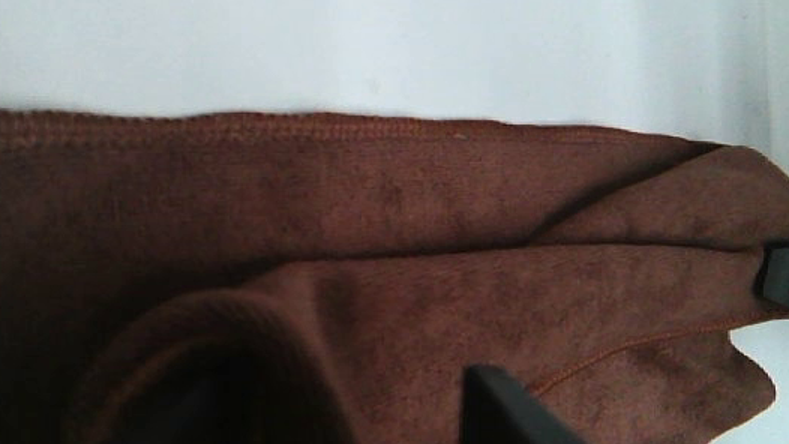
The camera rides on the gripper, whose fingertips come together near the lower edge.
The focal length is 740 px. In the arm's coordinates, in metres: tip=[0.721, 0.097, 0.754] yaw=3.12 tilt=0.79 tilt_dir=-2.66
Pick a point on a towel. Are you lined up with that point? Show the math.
Towel: pixel (309, 233)
Going straight down, the gripper lands at: (334, 422)
Gap right in the image ~ 0.022 m (measured in the arm's xy plane; from this camera angle, the point appears left of the landing spot)
Gap up in the image ~ 0.029 m
Image right, in the arm's axes = (cos(yaw), sin(yaw)) = (cos(3.12), sin(3.12)) = (-1.000, 0.022)
Image up, in the arm's axes = (-sin(yaw), cos(yaw)) = (-0.022, -1.000)
Move = gap right * image right + gap up * image up = 0.022 * (-1.000, 0.022) + 0.029 * (-0.022, -1.000) = (-0.023, -0.029) m
Target = tip + move = (0.721, 0.097) + (-0.023, -0.029) = (0.698, 0.068) m
Distance to move = sqrt((-0.023)**2 + (-0.029)**2) = 0.037 m
Lined up (within 0.02 m)? 0.037 >= 0.02, so no
